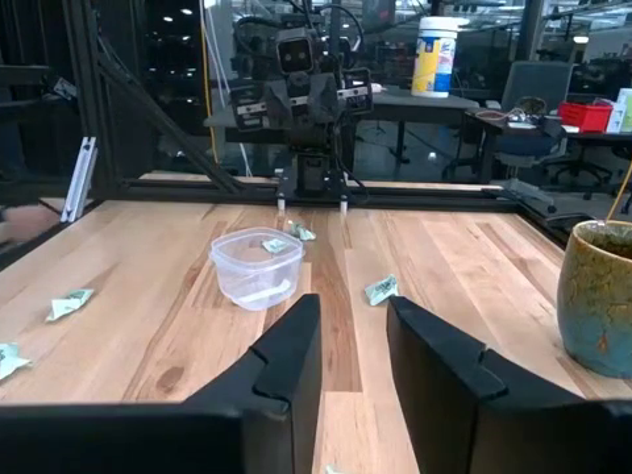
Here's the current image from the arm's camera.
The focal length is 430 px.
Out of the spot at pixel (156, 78) and the spot at pixel (353, 188), closest to the camera is the spot at pixel (353, 188).
From the spot at pixel (9, 104) to the spot at pixel (353, 188) it is 61.8cm.
The distance separating the spot at pixel (444, 223) and the spot at pixel (33, 108) is roughly 73.5cm.
In this photo, of the spot at pixel (170, 53) and the spot at pixel (33, 108), the more distant one is the spot at pixel (170, 53).
